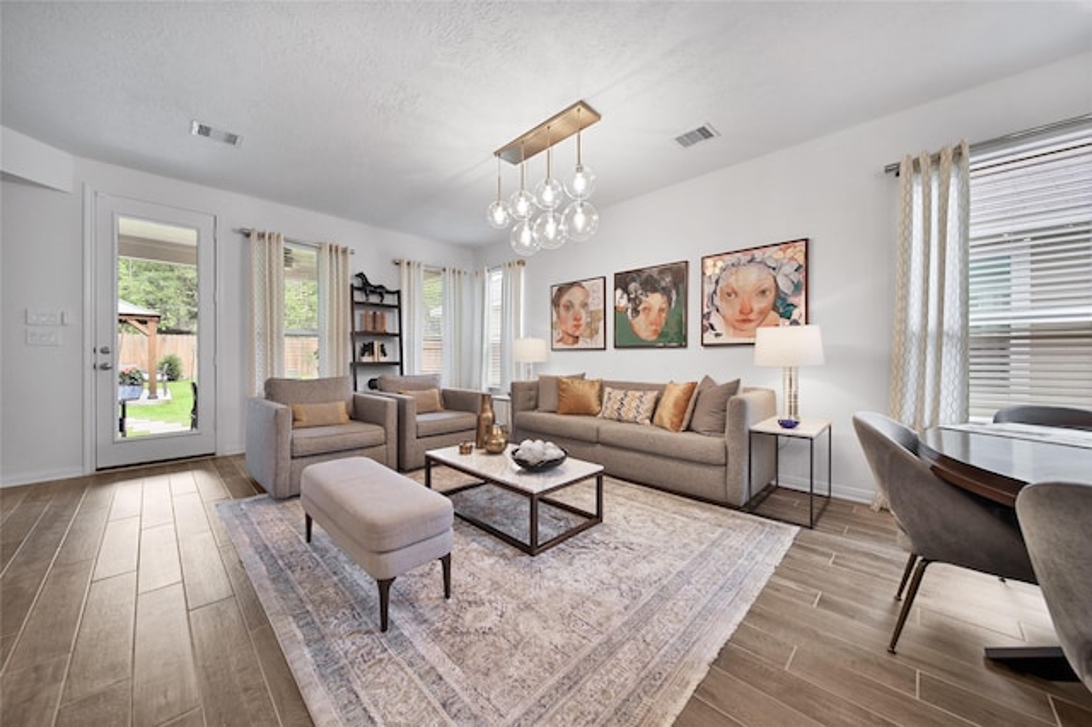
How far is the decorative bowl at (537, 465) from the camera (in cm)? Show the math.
Edge pixels: (511, 458), (566, 457)
Physical size ≈ 32.0 cm
Size in pixels = sqrt((566 - 511)^2 + (458 - 457)^2) = 55 px
Focal length ≈ 400 px
Depth = focal length * physical size / size in pixels = 400 * 32.0 / 55 = 232.7 cm
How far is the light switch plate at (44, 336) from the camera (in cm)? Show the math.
Edge pixels: (26, 336), (62, 336)
Physical size ≈ 29.5 cm
Size in pixels = 62 - 26 = 36 px
Depth = focal length * physical size / size in pixels = 400 * 29.5 / 36 = 327.8 cm
